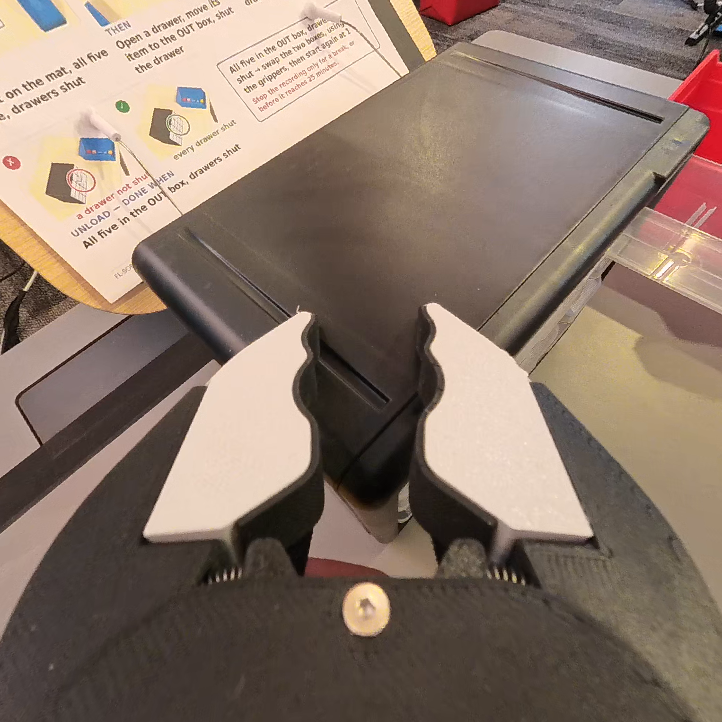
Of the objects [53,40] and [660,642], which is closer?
[660,642]

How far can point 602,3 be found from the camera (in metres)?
2.169

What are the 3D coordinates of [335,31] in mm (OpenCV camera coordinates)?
(-18, -241, 269)

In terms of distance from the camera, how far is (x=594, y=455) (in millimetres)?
74

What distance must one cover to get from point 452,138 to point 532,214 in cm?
6.6

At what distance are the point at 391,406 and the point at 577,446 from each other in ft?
0.202

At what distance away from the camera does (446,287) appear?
149 mm

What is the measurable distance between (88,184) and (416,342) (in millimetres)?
203

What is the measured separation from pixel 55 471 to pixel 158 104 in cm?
32.4

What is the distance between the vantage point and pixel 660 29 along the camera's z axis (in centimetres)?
197.4

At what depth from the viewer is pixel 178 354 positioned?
0.405 meters

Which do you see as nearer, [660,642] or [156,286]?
[660,642]

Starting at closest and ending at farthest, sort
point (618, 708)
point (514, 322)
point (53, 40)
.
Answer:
point (618, 708), point (514, 322), point (53, 40)

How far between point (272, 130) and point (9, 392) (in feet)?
1.256

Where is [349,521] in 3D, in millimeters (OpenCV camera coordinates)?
(-8, 128, 314)

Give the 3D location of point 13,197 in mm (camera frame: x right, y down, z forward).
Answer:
(-176, -84, 194)

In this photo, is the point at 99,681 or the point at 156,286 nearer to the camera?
the point at 99,681

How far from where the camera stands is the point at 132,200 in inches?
8.54

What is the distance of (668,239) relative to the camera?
0.195m

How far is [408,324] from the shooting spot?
14.2 cm

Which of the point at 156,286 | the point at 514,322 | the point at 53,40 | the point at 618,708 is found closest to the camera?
the point at 618,708

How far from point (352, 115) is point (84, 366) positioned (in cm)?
37.4

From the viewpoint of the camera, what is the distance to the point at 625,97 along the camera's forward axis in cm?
19.8
